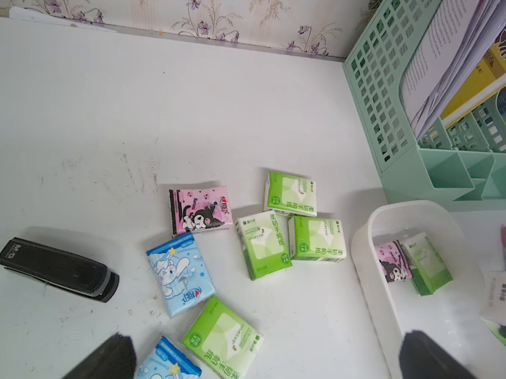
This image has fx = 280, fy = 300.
The box at (315, 235), length end to end? Use a full sentence. Answer: The true length of the box at (315, 235), not its pixel size, is 77 millimetres.
Width across the box at (315, 235), please. Use a full sentence. Answer: Edge to edge, the box at (315, 235) spans 54 millimetres.
Please report the distance between the lens and the mint green file organizer. Use a full sentence. Answer: From the lens, the mint green file organizer is about 486 millimetres away.
Between the mint green file organizer at (481, 165) and the box at (315, 235), how far is it? Use a full sentence. Answer: The distance from the box at (315, 235) to the mint green file organizer at (481, 165) is 333 millimetres.
